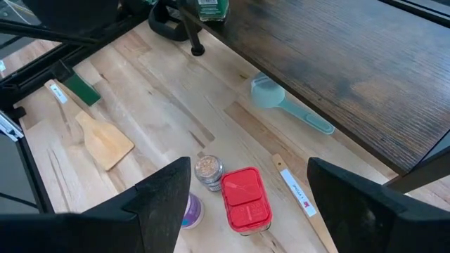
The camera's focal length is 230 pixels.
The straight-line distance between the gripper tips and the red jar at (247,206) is 156 millimetres.
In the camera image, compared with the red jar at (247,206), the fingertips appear higher.
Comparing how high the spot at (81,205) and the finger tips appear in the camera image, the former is lower.
